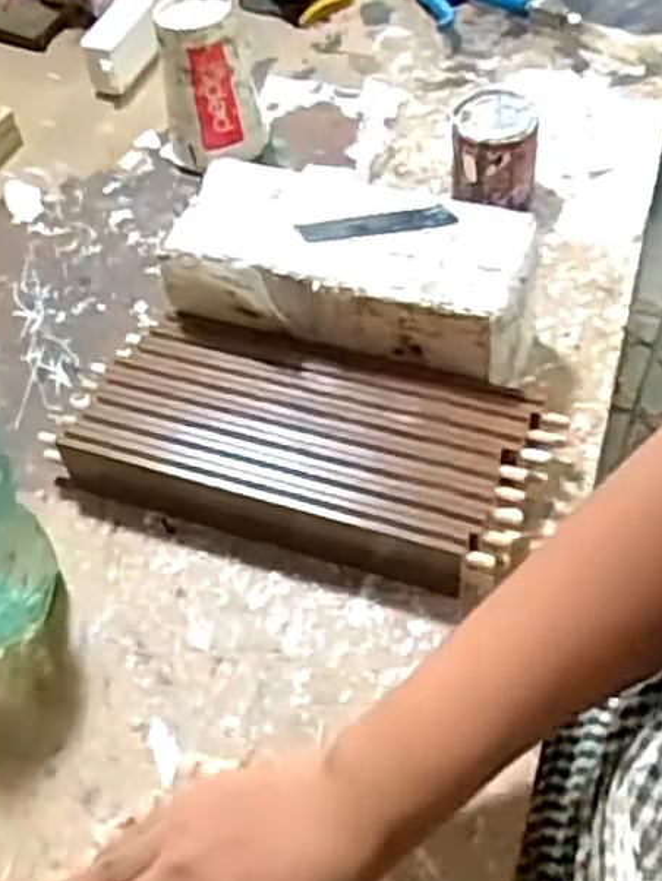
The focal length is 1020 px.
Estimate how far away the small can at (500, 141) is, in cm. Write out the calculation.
Endpoints: (495, 87), (495, 206)
Actual span: about 9.3 cm
Span in pixels = 206 - 87 = 119 px
Depth = focal length * actual span / span in pixels = 1020 * 9.3 / 119 = 79.7 cm
